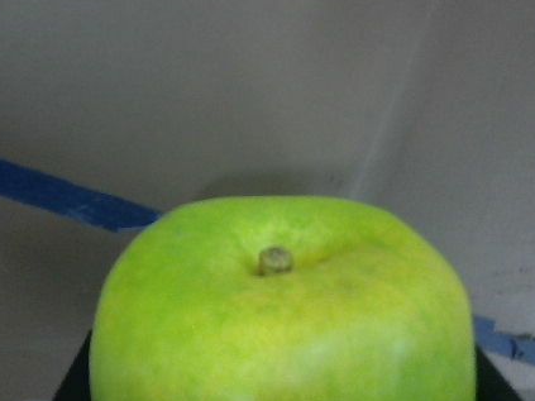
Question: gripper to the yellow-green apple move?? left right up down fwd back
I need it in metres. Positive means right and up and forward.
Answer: (-0.006, 0.029, -0.048)

